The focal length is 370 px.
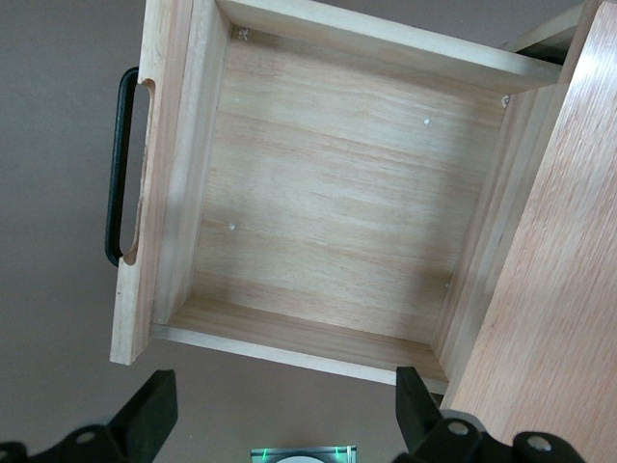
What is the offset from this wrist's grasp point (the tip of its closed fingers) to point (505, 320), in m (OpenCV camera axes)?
(0.152, 0.008, 0.104)

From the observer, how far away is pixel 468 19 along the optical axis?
51.3 centimetres

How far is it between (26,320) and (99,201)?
25.4 centimetres

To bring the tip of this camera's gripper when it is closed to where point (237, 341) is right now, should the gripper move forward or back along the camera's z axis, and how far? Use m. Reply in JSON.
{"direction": "forward", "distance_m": 0.166}

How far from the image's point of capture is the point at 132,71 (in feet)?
0.94

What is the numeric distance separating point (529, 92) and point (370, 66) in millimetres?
134

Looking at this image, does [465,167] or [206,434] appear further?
[206,434]

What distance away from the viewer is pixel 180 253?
1.076 ft

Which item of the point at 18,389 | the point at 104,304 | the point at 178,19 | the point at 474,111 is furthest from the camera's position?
the point at 18,389

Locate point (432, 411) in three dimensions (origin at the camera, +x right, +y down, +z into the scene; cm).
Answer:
(3.7, 5.3, 11.3)

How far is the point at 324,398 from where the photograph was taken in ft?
2.16

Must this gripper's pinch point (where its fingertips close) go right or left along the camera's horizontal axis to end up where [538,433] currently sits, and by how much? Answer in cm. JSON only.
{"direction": "right", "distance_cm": 7.1}

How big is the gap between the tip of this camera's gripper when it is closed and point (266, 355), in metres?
0.18

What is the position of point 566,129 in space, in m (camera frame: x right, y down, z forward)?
(0.161, -0.068, 0.234)

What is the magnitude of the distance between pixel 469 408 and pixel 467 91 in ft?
0.89

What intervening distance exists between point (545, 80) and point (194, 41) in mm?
260

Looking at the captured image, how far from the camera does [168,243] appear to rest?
0.31 metres

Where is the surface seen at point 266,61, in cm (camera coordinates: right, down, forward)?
(-4.0, -15.8, 33.5)

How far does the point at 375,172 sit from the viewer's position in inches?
14.14

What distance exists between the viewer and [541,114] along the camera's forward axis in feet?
0.93

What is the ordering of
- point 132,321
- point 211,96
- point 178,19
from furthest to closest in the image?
point 211,96
point 132,321
point 178,19

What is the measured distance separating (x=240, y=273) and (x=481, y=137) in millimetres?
270

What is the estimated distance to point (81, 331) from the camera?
24.83 inches

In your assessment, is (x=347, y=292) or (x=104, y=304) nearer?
(x=347, y=292)

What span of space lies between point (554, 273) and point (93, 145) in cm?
60.0

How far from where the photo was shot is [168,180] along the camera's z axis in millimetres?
290

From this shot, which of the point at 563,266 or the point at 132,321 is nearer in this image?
the point at 563,266
